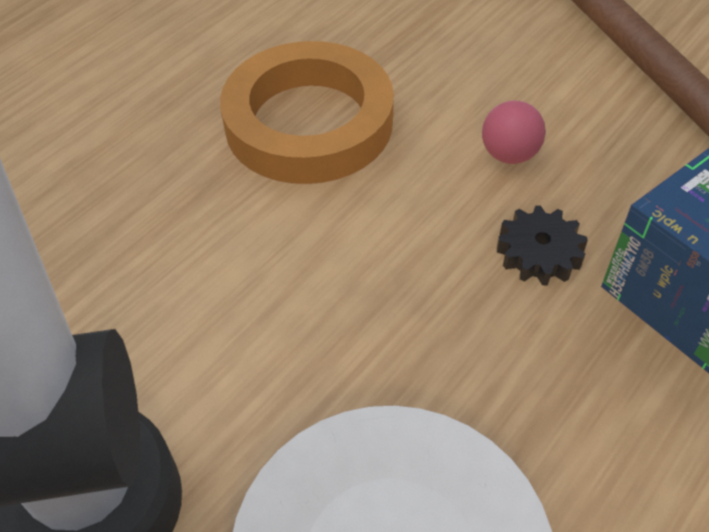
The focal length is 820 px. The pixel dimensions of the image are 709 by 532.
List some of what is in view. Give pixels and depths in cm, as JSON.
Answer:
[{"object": "gear", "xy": [541, 245], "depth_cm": 47.7}, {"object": "ball", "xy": [513, 132], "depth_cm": 50.3}]

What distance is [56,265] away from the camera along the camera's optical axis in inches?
19.27

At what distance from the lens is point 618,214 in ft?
1.657

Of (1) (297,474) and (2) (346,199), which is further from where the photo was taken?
(2) (346,199)

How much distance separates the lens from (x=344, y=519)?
38.8 cm

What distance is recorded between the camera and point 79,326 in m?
0.463

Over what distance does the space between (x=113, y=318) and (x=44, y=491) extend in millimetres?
170

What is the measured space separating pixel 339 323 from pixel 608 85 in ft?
0.887

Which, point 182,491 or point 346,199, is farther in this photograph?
point 346,199

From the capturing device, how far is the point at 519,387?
43.4 centimetres

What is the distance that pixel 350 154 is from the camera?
51.5 centimetres

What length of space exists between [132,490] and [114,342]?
80mm

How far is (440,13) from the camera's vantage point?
2.072 feet

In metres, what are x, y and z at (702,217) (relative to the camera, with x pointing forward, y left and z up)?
(0.408, -0.172, 0.024)

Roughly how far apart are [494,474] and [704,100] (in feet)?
0.973

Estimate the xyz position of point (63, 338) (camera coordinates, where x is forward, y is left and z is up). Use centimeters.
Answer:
(29.3, 10.4, -2.6)

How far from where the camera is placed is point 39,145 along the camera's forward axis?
0.552 metres

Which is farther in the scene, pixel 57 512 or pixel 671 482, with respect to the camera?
pixel 671 482
